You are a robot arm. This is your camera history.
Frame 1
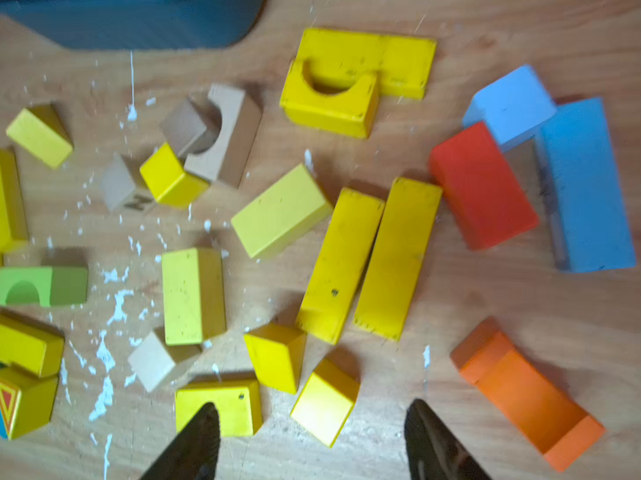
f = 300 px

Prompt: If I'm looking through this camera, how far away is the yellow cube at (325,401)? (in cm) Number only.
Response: 17.2

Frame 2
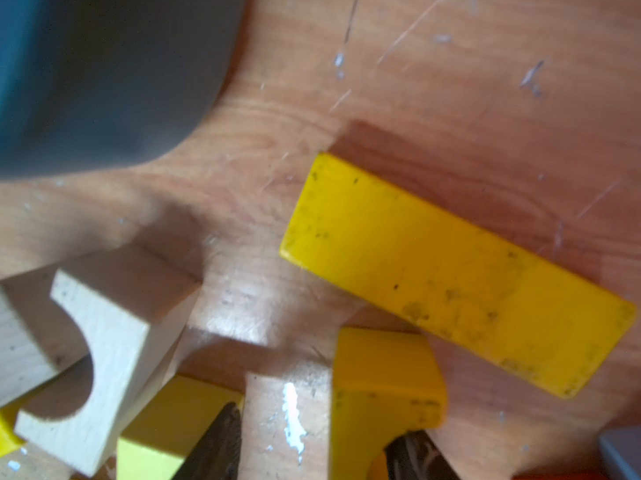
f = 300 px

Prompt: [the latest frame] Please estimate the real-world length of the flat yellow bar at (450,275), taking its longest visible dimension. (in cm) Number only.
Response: 8.9

